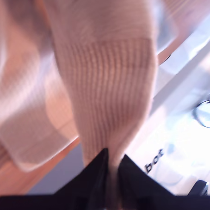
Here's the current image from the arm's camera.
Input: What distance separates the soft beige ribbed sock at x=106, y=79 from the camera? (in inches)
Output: ~5.5 inches
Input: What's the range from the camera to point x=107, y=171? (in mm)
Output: ~107 millimetres
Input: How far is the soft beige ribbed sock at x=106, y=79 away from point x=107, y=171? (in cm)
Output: ~6.1 centimetres
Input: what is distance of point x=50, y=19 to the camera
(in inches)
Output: ~6.0 inches
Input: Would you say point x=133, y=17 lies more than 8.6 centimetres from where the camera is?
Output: Yes
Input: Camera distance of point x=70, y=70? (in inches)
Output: ~6.0 inches
